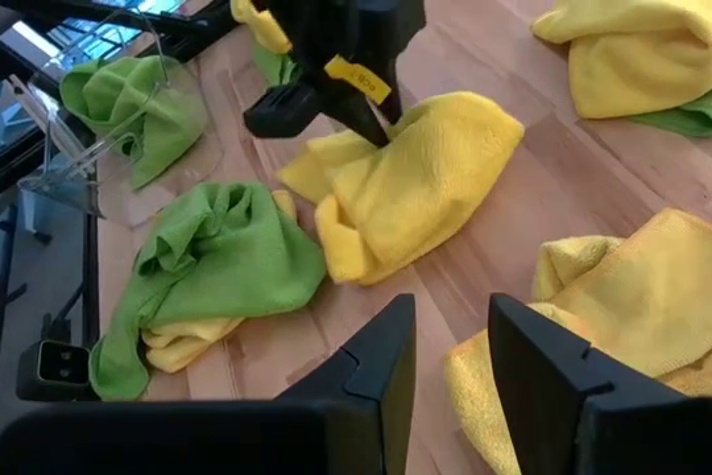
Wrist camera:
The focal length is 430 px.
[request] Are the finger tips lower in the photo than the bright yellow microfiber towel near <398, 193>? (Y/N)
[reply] Y.
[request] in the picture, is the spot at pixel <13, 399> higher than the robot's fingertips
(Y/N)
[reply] N.
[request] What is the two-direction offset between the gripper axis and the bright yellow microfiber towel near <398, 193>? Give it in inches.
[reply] 1.0 inches to the left and 1.0 inches down.
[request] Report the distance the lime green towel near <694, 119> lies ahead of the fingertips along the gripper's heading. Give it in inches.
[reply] 9.0 inches.
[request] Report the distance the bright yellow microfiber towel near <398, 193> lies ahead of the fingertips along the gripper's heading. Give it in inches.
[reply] 8.6 inches.
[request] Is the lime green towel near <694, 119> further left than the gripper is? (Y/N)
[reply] N.
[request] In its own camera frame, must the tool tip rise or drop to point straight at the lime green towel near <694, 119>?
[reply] Up.
